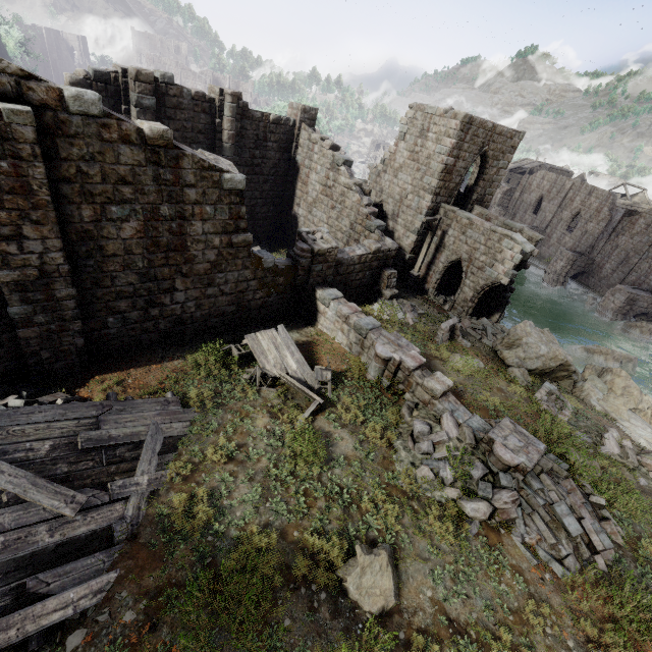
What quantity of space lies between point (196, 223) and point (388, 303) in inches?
417

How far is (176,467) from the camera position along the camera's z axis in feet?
25.4

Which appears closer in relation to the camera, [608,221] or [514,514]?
[514,514]

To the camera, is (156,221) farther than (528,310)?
No

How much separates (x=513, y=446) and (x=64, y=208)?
1302 cm

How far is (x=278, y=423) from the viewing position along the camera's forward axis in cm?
947

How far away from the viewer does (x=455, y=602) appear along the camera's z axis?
21.3 ft

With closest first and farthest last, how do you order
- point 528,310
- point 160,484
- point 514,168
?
point 160,484
point 528,310
point 514,168

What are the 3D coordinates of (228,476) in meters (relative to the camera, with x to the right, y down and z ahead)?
(-2.34, 3.61, 7.84)

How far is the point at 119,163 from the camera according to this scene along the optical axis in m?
7.91

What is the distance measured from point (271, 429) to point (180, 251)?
6.08 meters

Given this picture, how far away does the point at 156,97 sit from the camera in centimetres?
1505

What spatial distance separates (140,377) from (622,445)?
1661 centimetres

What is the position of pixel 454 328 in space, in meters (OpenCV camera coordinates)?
(6.30, 0.12, 15.94)

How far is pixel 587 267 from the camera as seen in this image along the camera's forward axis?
38.7 metres

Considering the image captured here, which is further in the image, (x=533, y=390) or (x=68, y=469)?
(x=533, y=390)

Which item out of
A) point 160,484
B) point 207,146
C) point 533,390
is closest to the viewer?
point 160,484

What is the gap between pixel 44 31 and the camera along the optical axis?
5331cm

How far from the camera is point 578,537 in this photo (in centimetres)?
793

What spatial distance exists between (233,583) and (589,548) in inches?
330

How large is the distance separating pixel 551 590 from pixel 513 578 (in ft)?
2.74

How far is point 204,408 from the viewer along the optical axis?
31.2ft

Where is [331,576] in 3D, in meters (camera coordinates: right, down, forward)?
(0.11, 4.89, 6.38)
